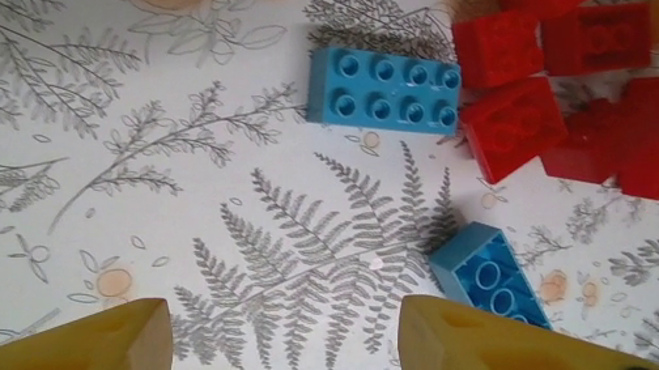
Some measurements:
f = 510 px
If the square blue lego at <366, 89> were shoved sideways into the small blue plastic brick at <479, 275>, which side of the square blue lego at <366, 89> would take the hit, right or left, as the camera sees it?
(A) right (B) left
(A) right
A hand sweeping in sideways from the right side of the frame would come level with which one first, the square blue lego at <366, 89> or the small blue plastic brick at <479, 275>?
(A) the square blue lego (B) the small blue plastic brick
(B) the small blue plastic brick
